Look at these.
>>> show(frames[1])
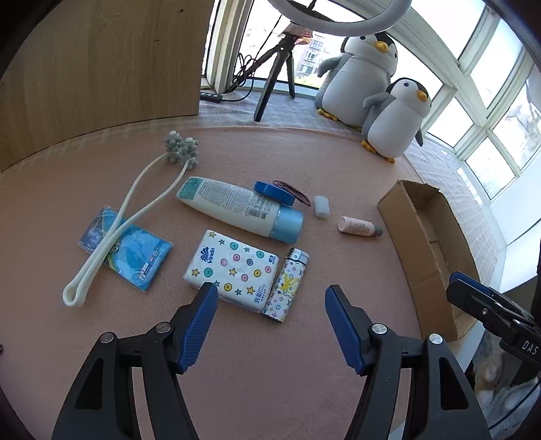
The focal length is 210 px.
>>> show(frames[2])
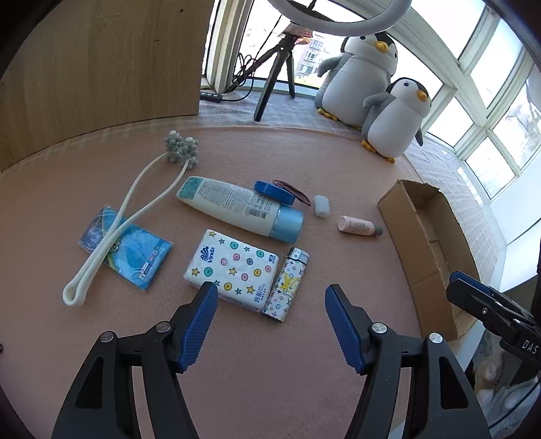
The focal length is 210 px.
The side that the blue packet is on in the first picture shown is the left.
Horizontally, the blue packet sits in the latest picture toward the left.
